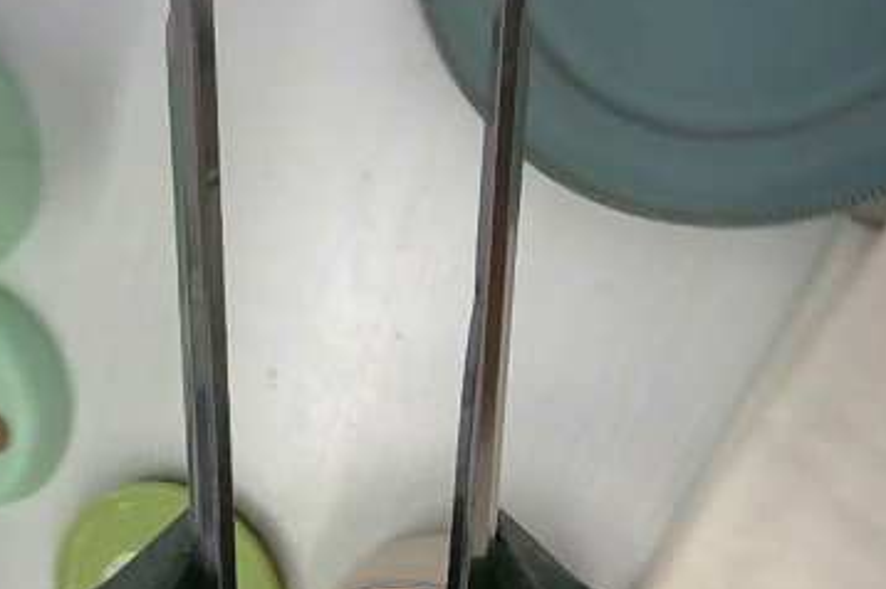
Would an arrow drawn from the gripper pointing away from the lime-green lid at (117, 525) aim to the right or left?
right
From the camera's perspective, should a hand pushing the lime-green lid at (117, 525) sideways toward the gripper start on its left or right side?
left
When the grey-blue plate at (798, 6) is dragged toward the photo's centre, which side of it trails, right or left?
right
